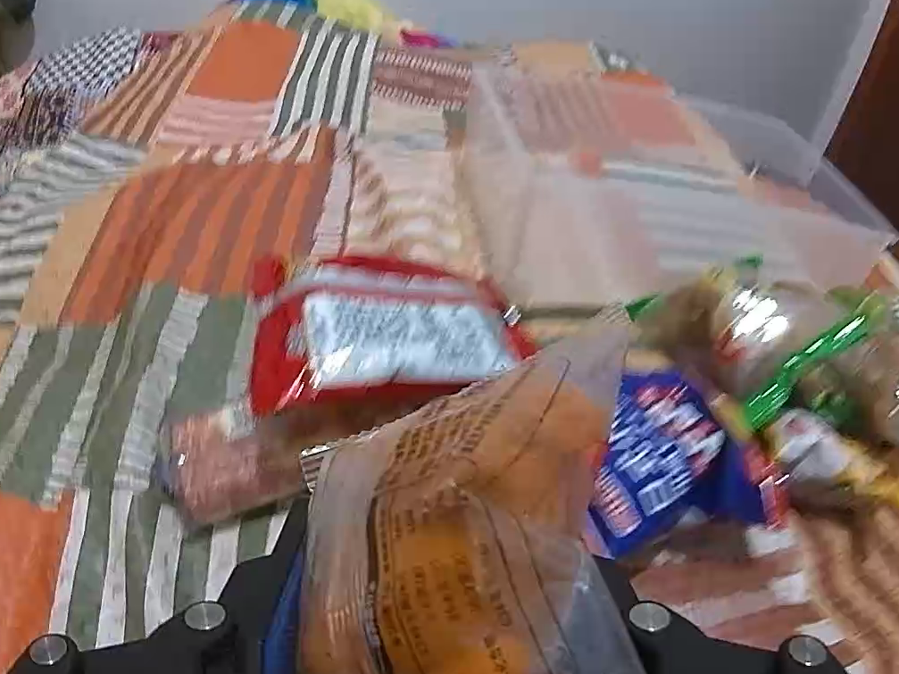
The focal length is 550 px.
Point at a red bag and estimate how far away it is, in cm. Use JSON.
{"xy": [377, 332], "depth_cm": 19.8}
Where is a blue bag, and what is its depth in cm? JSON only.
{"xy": [671, 466], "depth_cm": 15.8}
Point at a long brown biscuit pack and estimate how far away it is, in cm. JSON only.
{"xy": [234, 457], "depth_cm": 19.9}
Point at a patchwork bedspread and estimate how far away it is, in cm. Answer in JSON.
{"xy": [11, 350], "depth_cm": 26.6}
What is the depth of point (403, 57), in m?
0.612
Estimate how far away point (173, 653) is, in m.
0.066
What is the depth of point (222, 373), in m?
0.252
